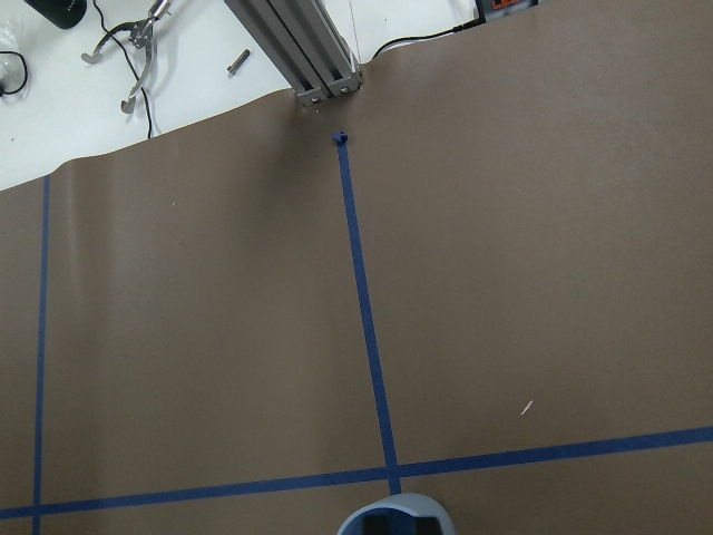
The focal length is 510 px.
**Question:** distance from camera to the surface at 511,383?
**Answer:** 42.7 cm

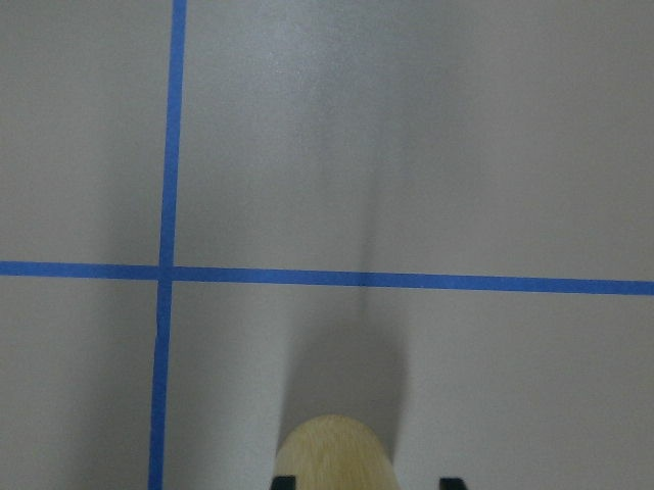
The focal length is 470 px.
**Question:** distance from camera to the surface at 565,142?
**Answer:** 33.9 cm

